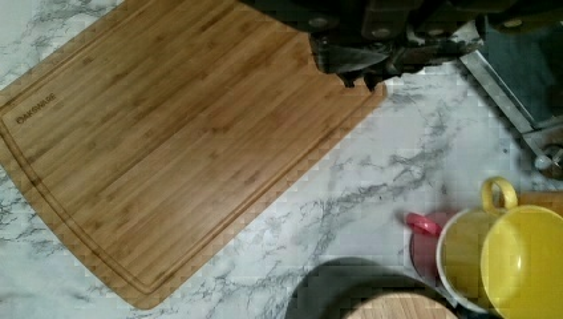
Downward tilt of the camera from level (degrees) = 77 deg
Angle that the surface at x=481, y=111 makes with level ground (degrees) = 0 deg
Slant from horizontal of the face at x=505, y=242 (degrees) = 21 deg
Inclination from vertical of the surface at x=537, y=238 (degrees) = 13 deg
